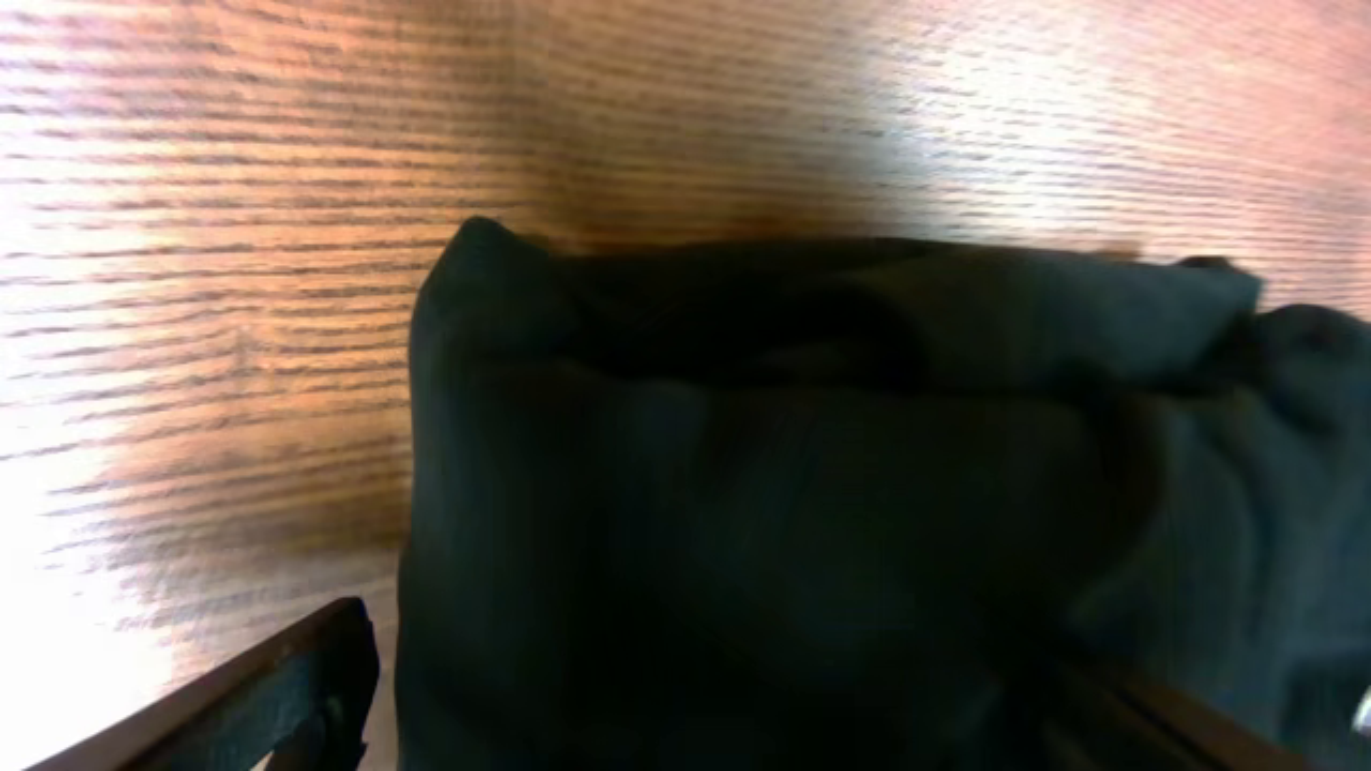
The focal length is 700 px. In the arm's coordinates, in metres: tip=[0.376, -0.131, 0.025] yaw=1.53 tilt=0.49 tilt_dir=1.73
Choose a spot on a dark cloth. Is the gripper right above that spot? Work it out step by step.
Dark cloth: pixel (817, 467)
Spot straight below the gripper: (680, 633)
Error right in the image: about 0.018 m
Error up in the image: about 0.023 m
Image right, in the arm's axes = (cos(yaw), sin(yaw)) = (cos(1.53), sin(1.53)) = (0.041, 0.999)
Image up, in the arm's axes = (-sin(yaw), cos(yaw)) = (-0.999, 0.041)
Move = error right * image right + error up * image up = 0.018 * (0.041, 0.999) + 0.023 * (-0.999, 0.041) = (-0.022, 0.019) m
Goal = tip + move = (0.376, -0.131) + (-0.022, 0.019) = (0.354, -0.112) m
Length of the move = sqrt((-0.022)^2 + 0.019^2) = 0.029 m
Lined up (within 0.02 m)? 0.029 >= 0.02, so no
